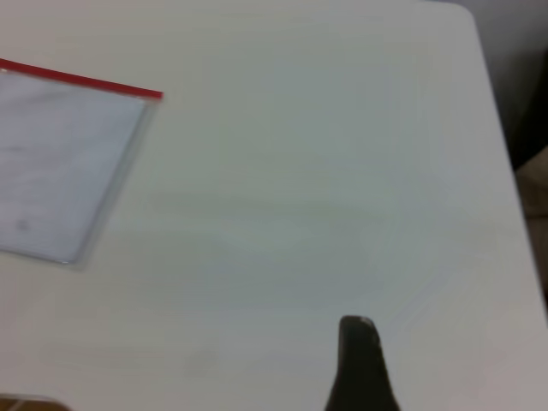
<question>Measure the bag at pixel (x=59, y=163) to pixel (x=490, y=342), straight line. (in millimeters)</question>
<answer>That's roughly 462 mm.</answer>
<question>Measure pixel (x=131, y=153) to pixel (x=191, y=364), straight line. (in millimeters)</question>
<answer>That's roughly 239 mm.</answer>
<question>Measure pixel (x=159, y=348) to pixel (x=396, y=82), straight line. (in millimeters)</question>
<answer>That's roughly 415 mm.</answer>
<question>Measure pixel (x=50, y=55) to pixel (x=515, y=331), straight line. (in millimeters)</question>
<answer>That's roughly 596 mm.</answer>
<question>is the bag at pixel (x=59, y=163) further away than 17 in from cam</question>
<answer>Yes.</answer>
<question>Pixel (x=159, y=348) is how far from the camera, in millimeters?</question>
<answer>Maybe 465 mm.</answer>
